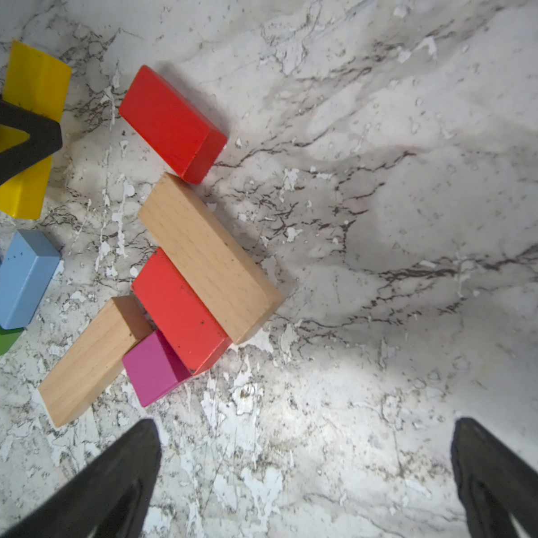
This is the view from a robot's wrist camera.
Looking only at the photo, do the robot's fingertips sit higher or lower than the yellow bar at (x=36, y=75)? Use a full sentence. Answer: The robot's fingertips are lower in the photo.
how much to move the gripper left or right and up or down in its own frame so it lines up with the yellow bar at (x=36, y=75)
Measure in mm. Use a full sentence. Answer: Move the gripper 138 mm to the left and 101 mm up.
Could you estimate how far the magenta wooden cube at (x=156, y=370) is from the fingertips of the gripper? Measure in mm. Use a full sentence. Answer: The magenta wooden cube at (x=156, y=370) lies roughly 102 mm from the fingertips.
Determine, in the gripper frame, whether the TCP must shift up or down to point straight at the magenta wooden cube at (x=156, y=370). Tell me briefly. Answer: It's down in the gripper's frame.
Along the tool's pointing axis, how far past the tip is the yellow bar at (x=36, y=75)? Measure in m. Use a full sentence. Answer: The gripper's remaining advance to be level with the yellow bar at (x=36, y=75) is 0.120 m.
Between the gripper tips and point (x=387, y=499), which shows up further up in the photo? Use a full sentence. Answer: The gripper tips are further up in the photo.
